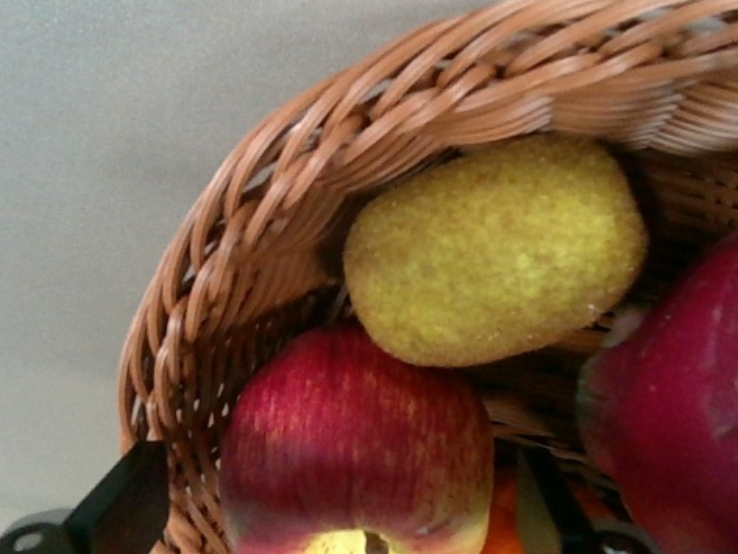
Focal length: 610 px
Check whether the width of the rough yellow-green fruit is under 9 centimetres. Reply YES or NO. YES
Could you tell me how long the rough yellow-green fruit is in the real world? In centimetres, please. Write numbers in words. six centimetres
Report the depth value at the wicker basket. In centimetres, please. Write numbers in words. twelve centimetres
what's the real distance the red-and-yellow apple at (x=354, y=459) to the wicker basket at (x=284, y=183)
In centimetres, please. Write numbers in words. six centimetres
